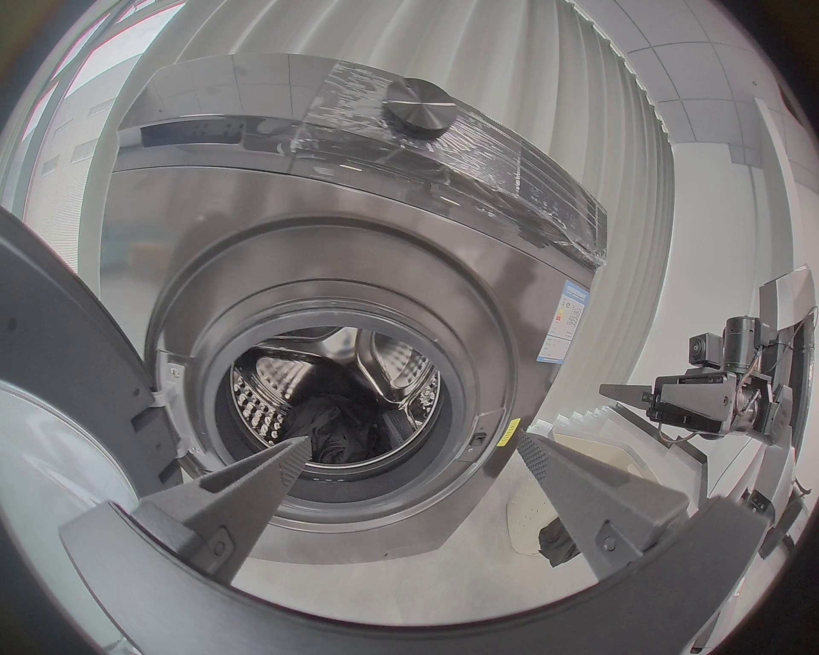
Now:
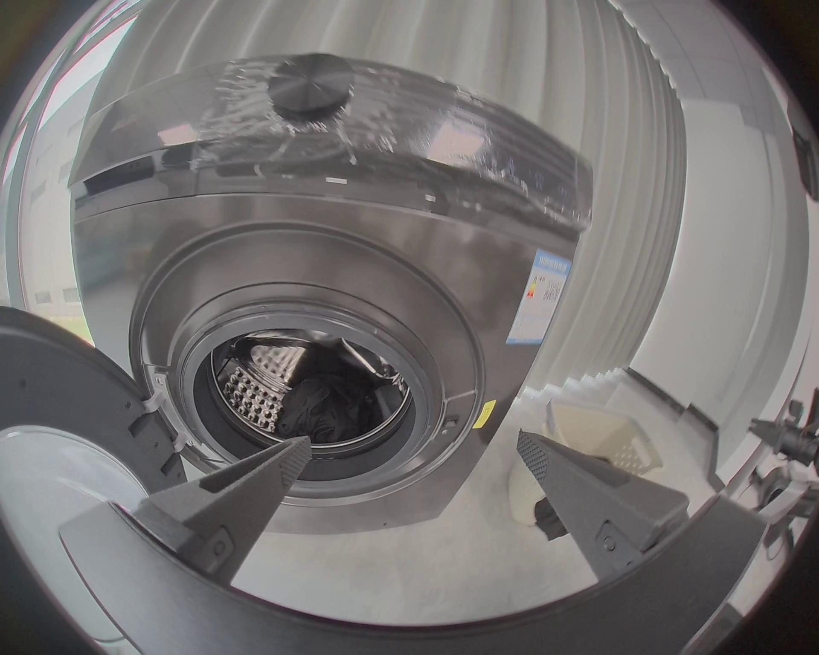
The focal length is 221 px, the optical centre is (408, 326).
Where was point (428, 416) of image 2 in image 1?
[460, 430]
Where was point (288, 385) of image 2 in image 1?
[289, 403]
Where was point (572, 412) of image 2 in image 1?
[571, 441]
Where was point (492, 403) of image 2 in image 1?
[516, 421]
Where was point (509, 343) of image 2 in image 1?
[539, 360]
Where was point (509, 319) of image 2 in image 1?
[541, 338]
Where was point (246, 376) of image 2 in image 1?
[248, 388]
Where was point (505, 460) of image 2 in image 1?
[503, 492]
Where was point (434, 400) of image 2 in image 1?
[468, 413]
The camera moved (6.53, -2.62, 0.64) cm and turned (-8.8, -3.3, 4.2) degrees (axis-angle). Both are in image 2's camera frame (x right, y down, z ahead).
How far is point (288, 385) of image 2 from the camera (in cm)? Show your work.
Match in image 1: (289, 403)
Lens distortion: too large to triangulate
Depth ≈ 52.7 cm
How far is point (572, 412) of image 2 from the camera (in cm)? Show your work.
Match in image 1: (571, 441)
Lens distortion: too large to triangulate
Depth ≈ 56.7 cm
